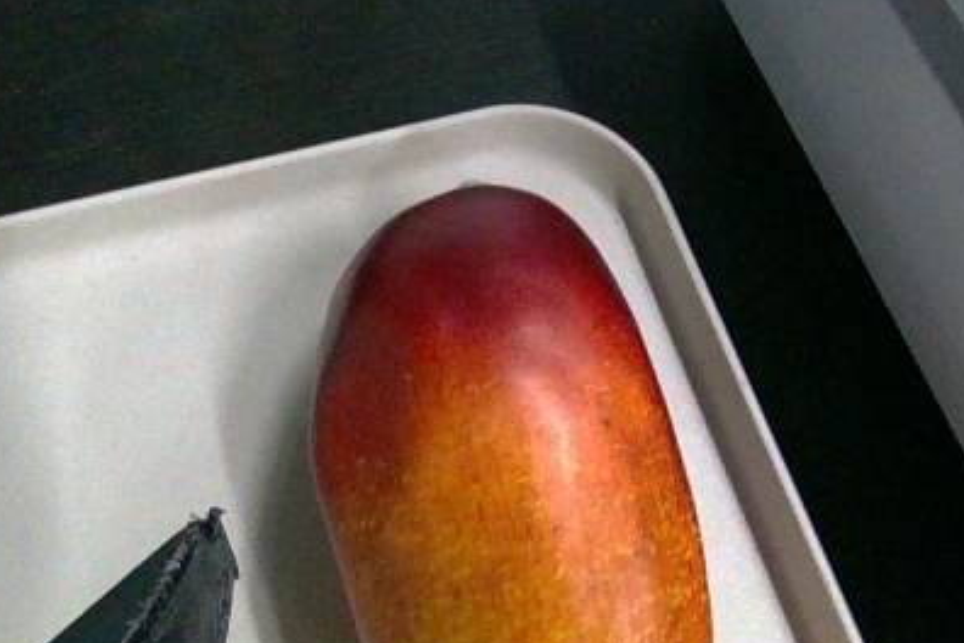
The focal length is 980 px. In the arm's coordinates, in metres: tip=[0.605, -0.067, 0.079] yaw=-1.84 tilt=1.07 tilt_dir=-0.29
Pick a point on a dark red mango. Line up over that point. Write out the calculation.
Dark red mango: pixel (512, 532)
Where the gripper would land: (592, 620)
Error right in the image ≈ -0.010 m
Error up in the image ≈ 0.012 m
Image right, in the arm's axes = (cos(yaw), sin(yaw)) = (cos(-1.84), sin(-1.84)) = (-0.266, -0.964)
Image up, in the arm's axes = (-sin(yaw), cos(yaw)) = (0.964, -0.266)
Move = error right · image right + error up · image up = -0.010 · (-0.266, -0.964) + 0.012 · (0.964, -0.266) = (0.014, 0.006) m
New position = tip + move = (0.605, -0.067) + (0.014, 0.006) = (0.619, -0.061) m
Distance to move = √(0.014² + 0.006²) = 0.015 m
Lined up before the move (within 0.02 m)? 0.015 < 0.02, so yes
